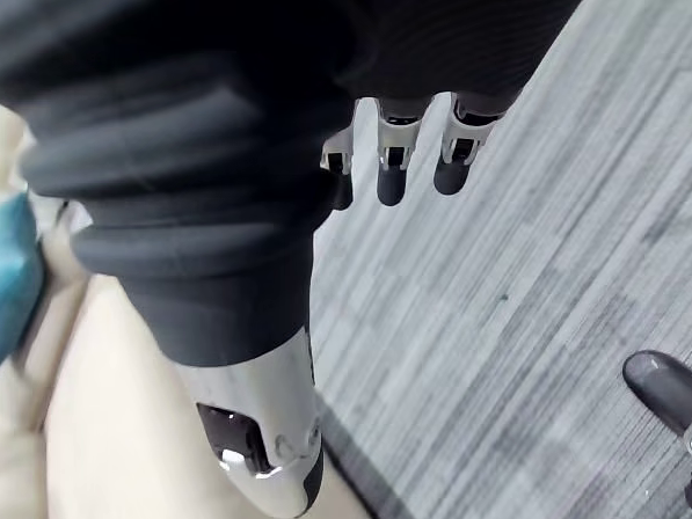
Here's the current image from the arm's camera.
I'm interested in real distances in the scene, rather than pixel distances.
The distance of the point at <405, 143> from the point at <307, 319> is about 0.11 m.
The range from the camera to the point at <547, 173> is 0.60 m.
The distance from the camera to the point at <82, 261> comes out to 0.05 m.
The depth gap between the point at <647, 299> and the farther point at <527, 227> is 0.12 m.
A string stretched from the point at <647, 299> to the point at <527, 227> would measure 0.19 m.
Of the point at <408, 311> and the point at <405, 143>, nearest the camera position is the point at <405, 143>.
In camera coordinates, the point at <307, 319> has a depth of 0.08 m.
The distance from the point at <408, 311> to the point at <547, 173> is 0.35 m.
